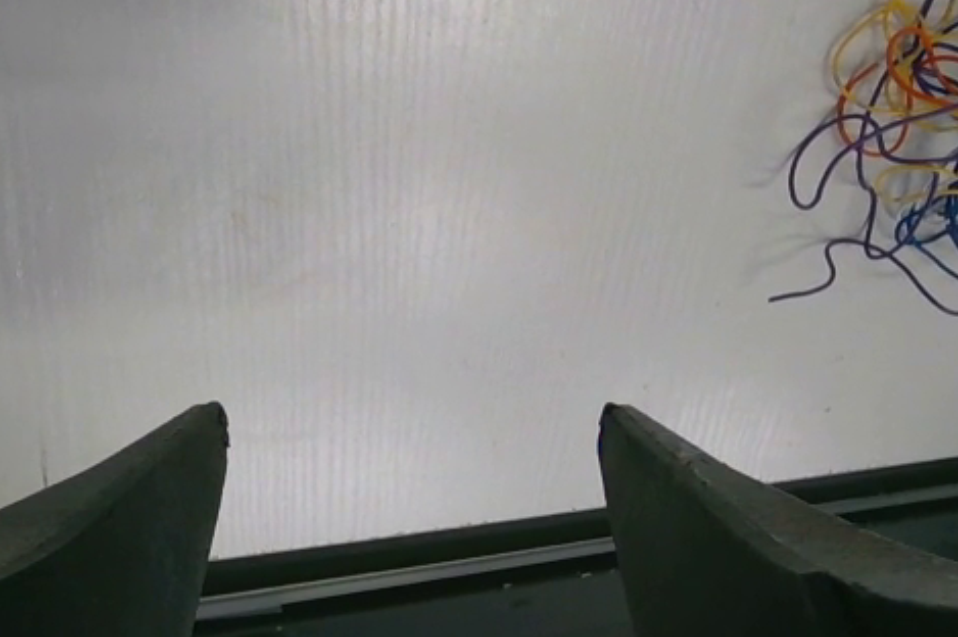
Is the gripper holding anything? No, the space between its fingers is empty.
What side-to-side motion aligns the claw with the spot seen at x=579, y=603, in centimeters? 7.7 right
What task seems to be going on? Possibly picking up or sorting tangled strands.
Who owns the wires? Can't tell from the photo.
